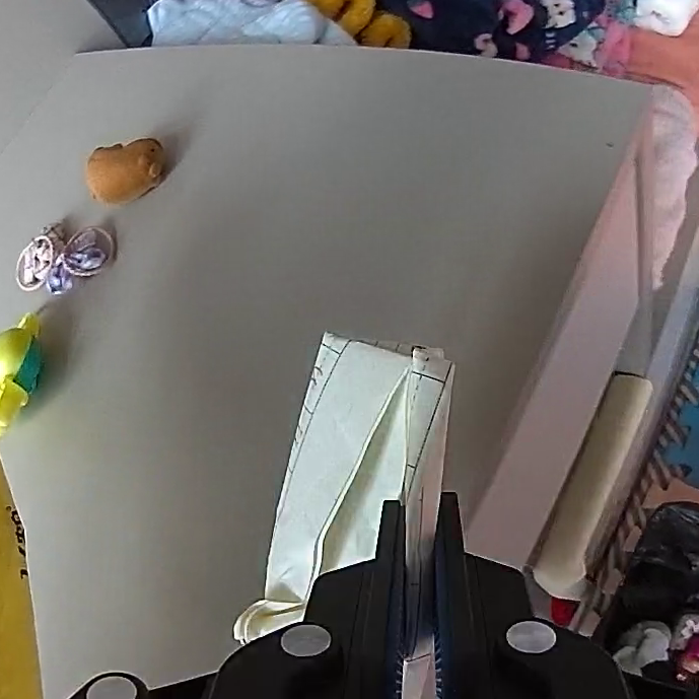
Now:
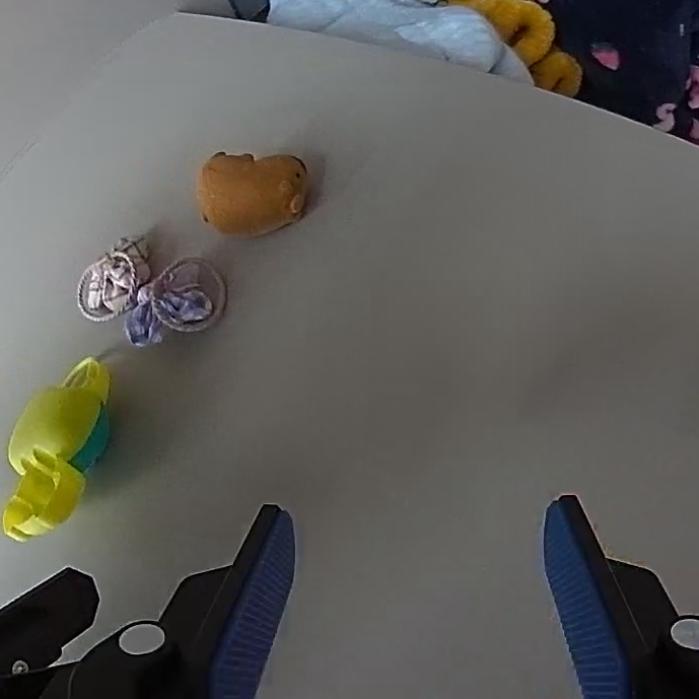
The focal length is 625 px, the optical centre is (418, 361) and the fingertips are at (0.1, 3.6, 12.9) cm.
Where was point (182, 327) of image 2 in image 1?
[84, 273]
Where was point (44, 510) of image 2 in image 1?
out of view
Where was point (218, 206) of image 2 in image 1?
[100, 184]
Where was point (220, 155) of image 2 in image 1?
[99, 149]
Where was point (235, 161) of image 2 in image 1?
[109, 151]
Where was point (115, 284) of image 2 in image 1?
[40, 260]
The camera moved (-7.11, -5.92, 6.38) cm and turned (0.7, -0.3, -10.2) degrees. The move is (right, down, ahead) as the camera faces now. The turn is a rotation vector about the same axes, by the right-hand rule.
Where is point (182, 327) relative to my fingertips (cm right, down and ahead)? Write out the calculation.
Match in image 1: (84, 273)
Lens distortion: too large to triangulate
Depth by eye ≈ 23.0 cm
Right of the camera ≈ -9.1 cm
Down from the camera ≈ -1.3 cm
From the fingertips = (right, down, depth) - fingertips = (-9.1, -1.3, 23.0) - (0.1, 3.6, 12.9) = (-9.2, -4.9, 10.1) cm
Is that point where the fingertips would close? no
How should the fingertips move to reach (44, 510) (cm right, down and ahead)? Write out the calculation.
Match in image 1: out of view, so can't triangulate
Depth by eye ≈ 18.4 cm
Right of the camera ≈ -13.0 cm
Down from the camera ≈ 5.2 cm
From the fingertips = (right, down, depth) - fingertips = (-13.0, 5.2, 18.4) - (0.1, 3.6, 12.9) = (-13.1, 1.6, 5.5) cm
Is that point where the fingertips would close? no
